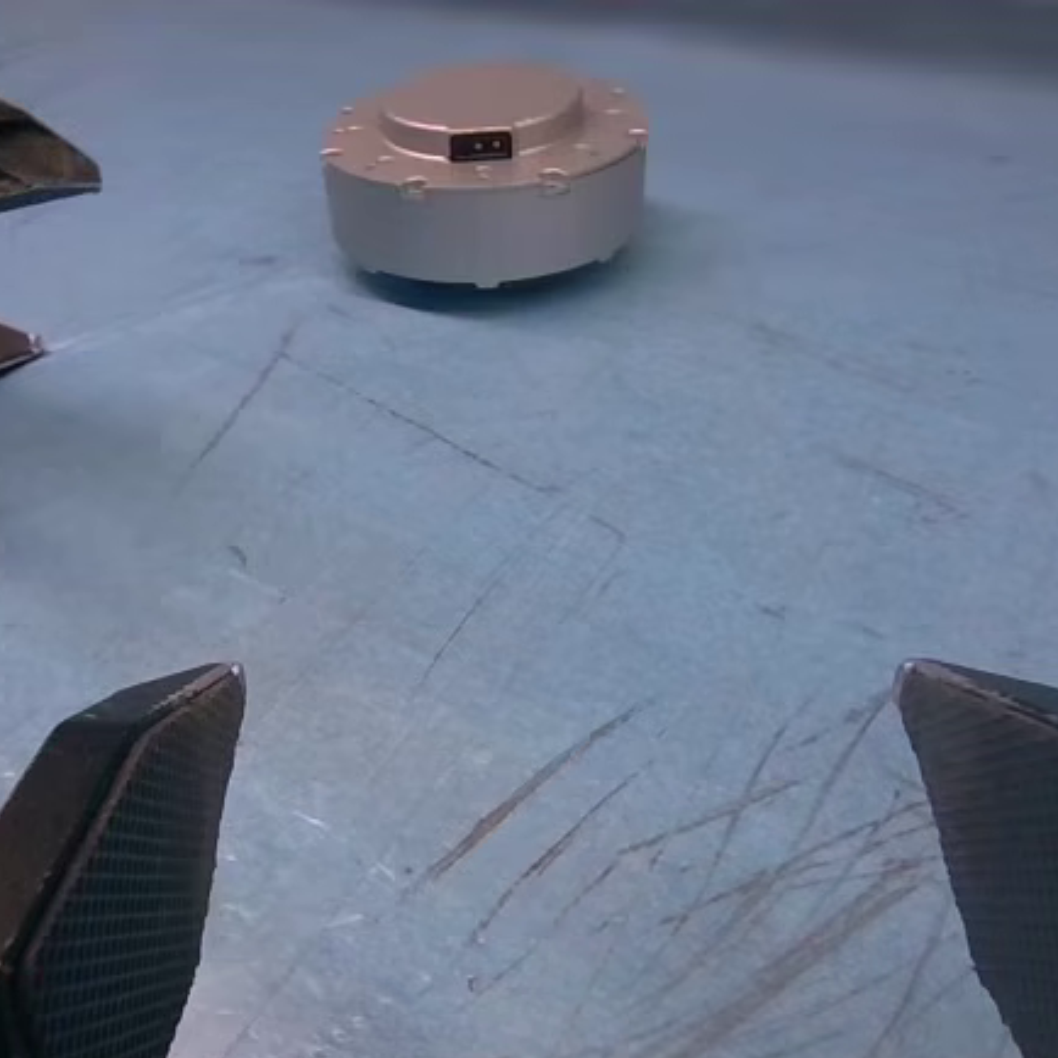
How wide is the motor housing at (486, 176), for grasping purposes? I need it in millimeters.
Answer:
88 millimeters
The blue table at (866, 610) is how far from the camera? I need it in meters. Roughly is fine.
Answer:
0.18 meters
